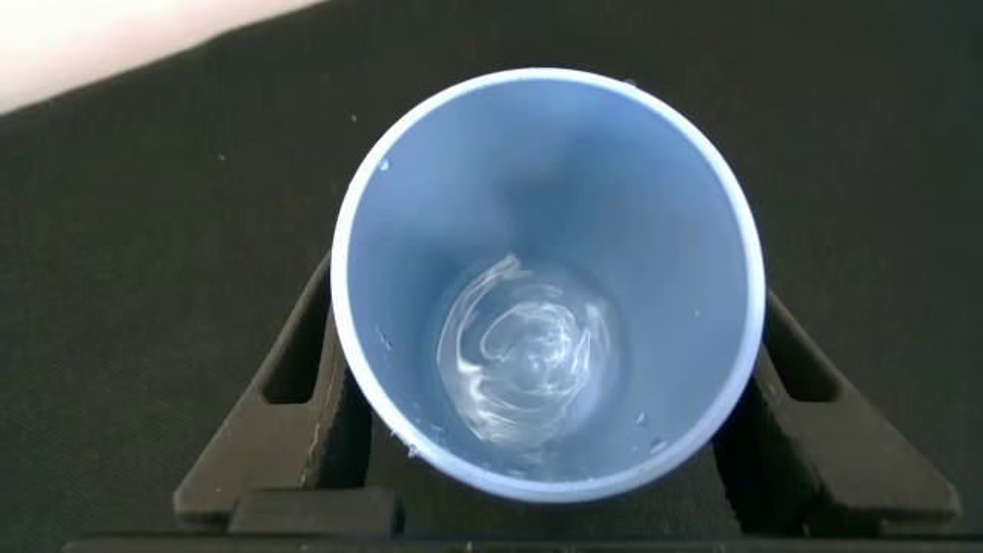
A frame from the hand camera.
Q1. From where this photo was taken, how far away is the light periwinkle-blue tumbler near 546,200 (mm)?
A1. approx. 114mm

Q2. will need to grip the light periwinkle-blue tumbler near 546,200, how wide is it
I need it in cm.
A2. approx. 6.7cm

